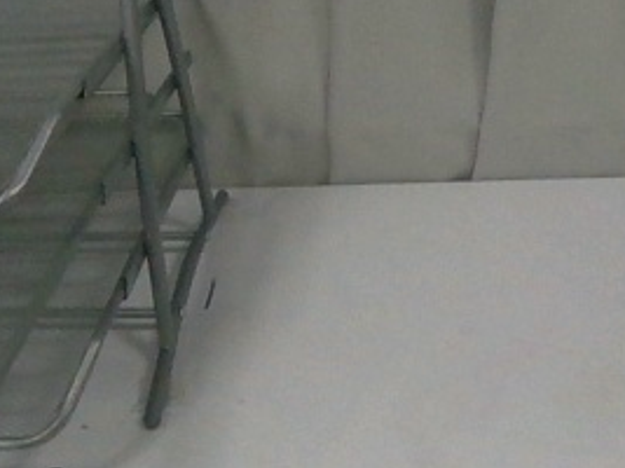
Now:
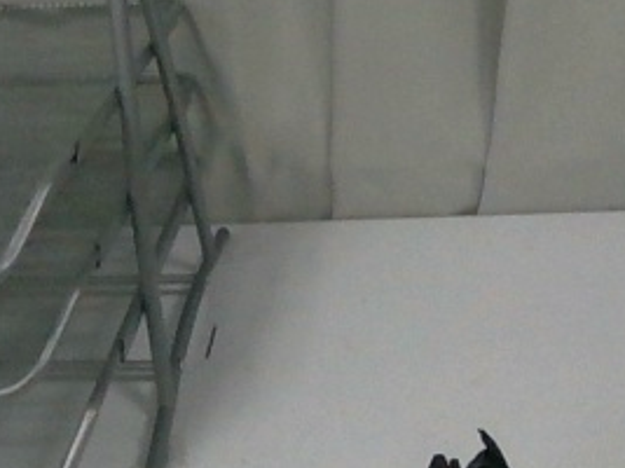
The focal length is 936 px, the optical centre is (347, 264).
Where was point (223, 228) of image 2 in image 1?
[222, 190]
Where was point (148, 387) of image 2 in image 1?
[149, 334]
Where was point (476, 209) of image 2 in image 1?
[470, 175]
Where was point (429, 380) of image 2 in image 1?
[423, 328]
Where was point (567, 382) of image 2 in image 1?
[557, 331]
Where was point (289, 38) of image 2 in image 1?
[288, 1]
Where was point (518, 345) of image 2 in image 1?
[510, 297]
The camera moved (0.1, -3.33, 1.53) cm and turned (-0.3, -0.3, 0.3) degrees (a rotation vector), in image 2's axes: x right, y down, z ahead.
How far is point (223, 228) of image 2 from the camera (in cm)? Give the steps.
Same point in image 1: (222, 190)
Lens distortion: small
Corrected for the turn = (222, 190) rotated by (0.3, 0.3, -0.3) degrees = (227, 186)
Shift in y = 186 - 228 = -42 px
Pixels from centre = 186 - 264 = -78 px
Depth = (focal length * move down - pixels from centre * move ahead) / shift = (936 * (-3.33) - (-78) * 1.53) / (-42) = (-3116.88 - (-119.34)) / (-42) = -2997.54 / (-42) = 71.4 cm
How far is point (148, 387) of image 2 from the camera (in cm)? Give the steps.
Same point in image 1: (149, 334)
Lens distortion: small
Corrected for the turn = (149, 334) rotated by (0.3, 0.3, -0.3) degrees = (155, 330)
Shift in y = 330 - 387 = -57 px
Pixels from centre = 330 - 264 = 66 px
Depth = (focal length * move down - pixels from centre * move ahead) / shift = (936 * (-3.33) - 66 * 1.53) / (-57) = (-3116.88 - 100.98) / (-57) = -3217.86 / (-57) = 56.5 cm
